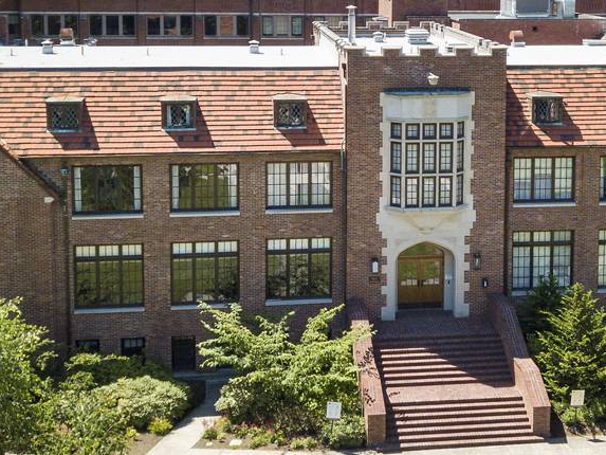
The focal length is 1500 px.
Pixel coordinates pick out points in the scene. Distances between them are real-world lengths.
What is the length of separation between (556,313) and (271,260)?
847 centimetres

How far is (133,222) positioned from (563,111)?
12891 millimetres

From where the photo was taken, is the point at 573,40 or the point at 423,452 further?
the point at 573,40

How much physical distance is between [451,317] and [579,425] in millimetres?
6318

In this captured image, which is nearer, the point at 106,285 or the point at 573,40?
the point at 106,285

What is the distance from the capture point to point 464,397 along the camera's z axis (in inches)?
1589

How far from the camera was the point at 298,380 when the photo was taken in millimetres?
39183

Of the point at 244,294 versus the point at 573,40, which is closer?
the point at 244,294

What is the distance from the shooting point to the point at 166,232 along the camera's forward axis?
1708 inches

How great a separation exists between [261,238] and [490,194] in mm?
6752

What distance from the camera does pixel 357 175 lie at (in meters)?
43.0

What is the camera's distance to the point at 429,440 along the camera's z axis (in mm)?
39048

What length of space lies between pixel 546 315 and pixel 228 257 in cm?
934

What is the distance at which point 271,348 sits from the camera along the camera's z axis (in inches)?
1570

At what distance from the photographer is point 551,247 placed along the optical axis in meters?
44.8

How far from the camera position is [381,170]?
42935mm

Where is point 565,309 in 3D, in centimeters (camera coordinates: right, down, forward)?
(734, 230, 4174)

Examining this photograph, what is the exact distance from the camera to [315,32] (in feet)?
193

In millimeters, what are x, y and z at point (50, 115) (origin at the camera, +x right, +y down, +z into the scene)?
(-7024, -3115, 42755)

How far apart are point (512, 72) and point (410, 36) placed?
393 centimetres

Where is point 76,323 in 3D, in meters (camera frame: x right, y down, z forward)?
(-6.45, 2.74, 43.77)
